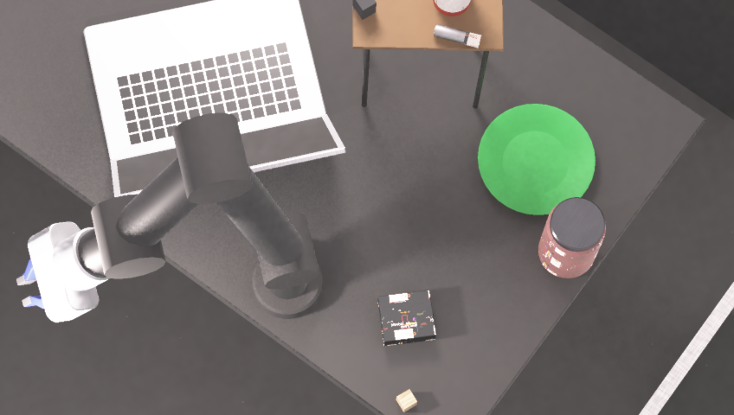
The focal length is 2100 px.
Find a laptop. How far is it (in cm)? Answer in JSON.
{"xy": [207, 76], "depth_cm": 319.3}
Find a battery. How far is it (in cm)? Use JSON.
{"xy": [457, 35], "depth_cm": 293.1}
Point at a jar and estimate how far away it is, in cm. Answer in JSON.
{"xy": [571, 237], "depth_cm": 298.8}
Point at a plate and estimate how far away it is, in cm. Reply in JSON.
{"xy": [536, 158], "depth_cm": 317.4}
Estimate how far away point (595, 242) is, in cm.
298.7
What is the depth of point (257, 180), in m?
2.61
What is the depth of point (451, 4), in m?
2.92
